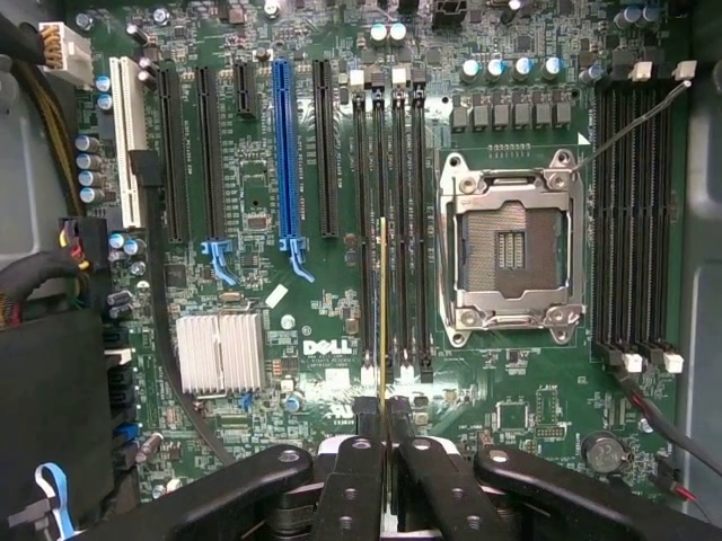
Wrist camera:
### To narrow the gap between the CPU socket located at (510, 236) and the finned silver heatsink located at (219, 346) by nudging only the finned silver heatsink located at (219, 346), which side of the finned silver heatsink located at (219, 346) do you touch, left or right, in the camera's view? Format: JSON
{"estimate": "left"}

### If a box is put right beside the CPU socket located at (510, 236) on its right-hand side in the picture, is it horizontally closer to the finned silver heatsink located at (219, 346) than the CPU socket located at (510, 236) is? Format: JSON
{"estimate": "no"}

